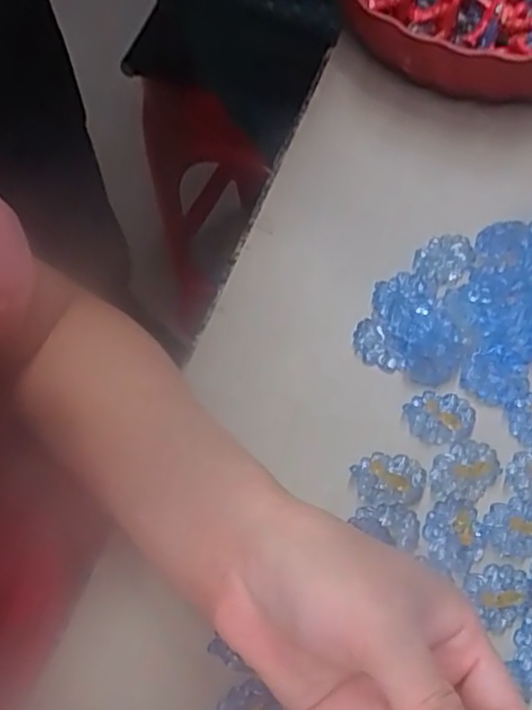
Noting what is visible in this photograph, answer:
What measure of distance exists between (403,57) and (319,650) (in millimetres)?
408

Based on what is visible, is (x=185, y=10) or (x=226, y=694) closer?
(x=226, y=694)

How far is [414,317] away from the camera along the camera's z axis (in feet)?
1.170

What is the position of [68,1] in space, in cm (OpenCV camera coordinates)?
(-19.7, -35.9, 87.1)

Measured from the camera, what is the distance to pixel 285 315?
394 millimetres

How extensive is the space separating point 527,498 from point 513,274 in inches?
5.45

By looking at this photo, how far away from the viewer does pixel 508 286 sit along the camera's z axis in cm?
37.1

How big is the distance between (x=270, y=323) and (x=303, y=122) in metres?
0.163

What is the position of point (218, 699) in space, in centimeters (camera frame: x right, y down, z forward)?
(-2.4, 16.1, 27.0)

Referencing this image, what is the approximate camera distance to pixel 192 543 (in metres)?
0.218

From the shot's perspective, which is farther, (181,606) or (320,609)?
(181,606)

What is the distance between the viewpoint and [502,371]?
13.32 inches

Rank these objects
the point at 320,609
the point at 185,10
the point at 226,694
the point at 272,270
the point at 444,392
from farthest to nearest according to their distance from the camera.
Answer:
1. the point at 185,10
2. the point at 272,270
3. the point at 444,392
4. the point at 226,694
5. the point at 320,609

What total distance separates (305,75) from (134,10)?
0.225 metres

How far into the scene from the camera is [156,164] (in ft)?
3.358

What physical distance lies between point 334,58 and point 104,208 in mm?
385

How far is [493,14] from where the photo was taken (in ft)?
1.536

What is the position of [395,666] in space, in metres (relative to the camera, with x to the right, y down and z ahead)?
(0.036, 0.090, 0.163)

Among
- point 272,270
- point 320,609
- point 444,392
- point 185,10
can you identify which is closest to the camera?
point 320,609

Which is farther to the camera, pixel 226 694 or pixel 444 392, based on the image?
pixel 444 392

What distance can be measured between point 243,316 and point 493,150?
213 mm

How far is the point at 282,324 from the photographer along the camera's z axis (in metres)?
0.390

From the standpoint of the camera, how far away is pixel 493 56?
16.42 inches
